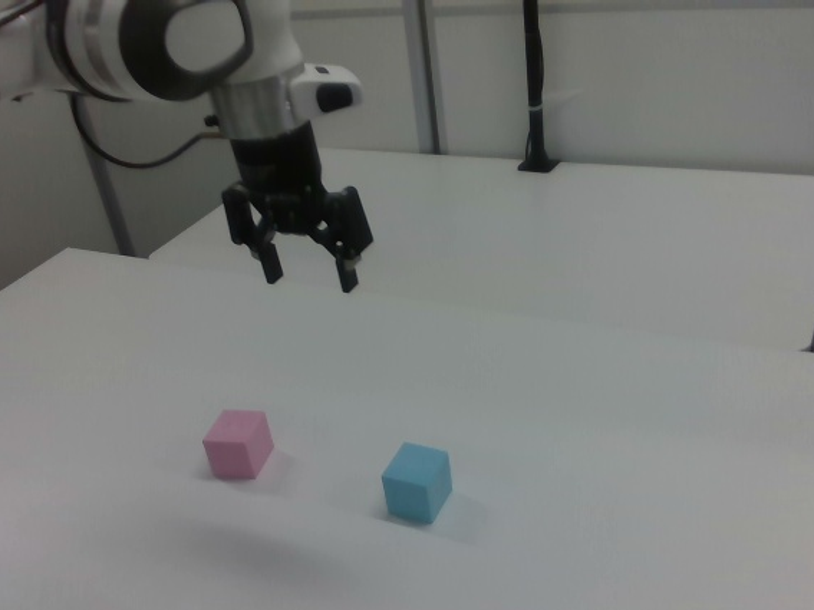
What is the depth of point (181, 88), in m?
0.659
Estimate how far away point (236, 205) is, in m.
0.846
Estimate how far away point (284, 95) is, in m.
0.737
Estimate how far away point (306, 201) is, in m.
0.802
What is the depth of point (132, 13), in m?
0.624
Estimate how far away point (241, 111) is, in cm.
73.6
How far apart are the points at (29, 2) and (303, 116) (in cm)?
23.2
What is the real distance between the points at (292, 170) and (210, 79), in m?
0.124
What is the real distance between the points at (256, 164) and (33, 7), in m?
0.210
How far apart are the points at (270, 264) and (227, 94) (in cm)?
20.0
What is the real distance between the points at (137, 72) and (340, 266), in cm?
26.4
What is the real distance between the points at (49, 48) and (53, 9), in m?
0.029
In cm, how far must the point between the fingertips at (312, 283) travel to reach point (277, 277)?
4.3
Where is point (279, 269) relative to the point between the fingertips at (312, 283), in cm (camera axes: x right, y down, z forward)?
-3.6, -1.6, 2.0
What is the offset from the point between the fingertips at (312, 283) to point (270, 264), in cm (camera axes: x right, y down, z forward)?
-4.3, -1.9, 0.7
